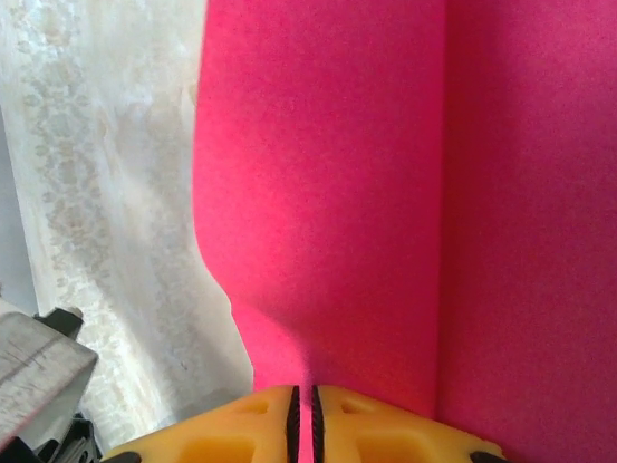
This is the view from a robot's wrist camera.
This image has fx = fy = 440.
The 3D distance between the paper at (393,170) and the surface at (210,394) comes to 11.6 cm.
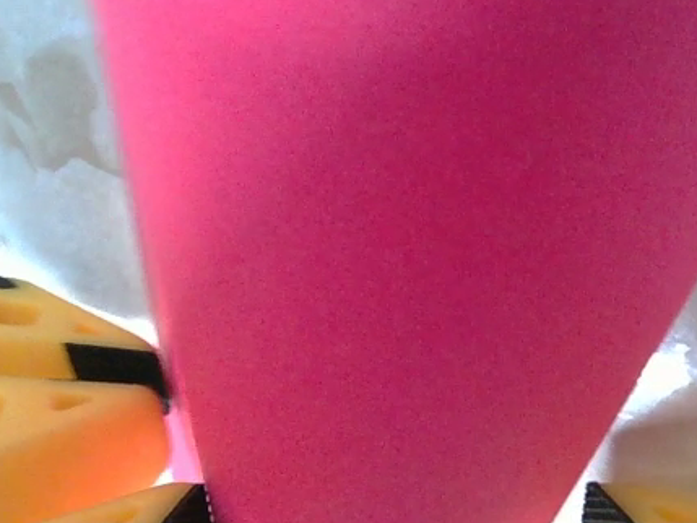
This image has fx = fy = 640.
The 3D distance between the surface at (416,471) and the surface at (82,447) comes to 4.9 cm.
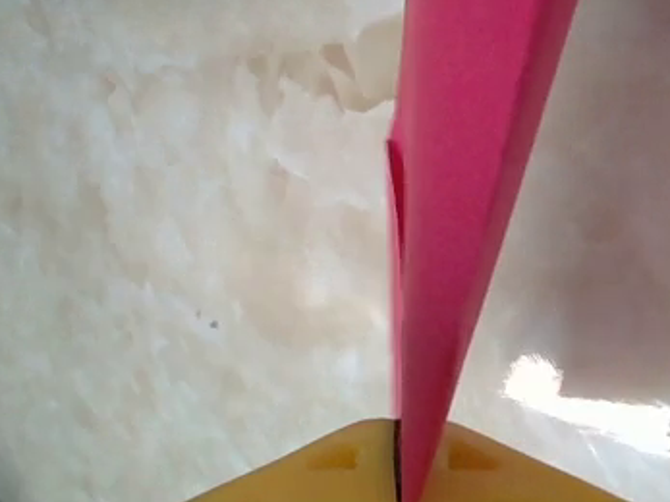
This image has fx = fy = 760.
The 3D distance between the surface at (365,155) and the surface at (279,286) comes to 6.4 cm.
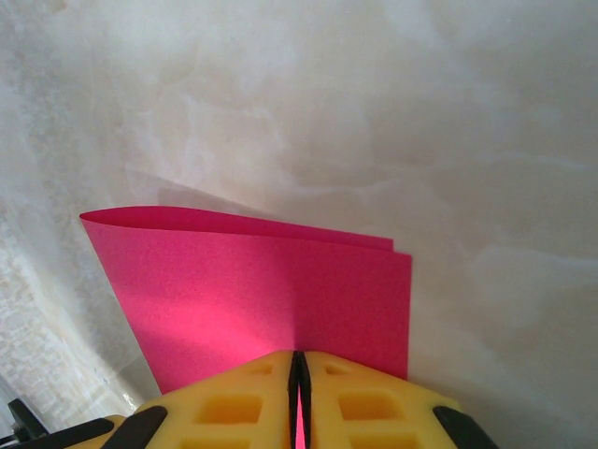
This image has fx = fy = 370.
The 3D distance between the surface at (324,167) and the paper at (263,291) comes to 3.6 cm.
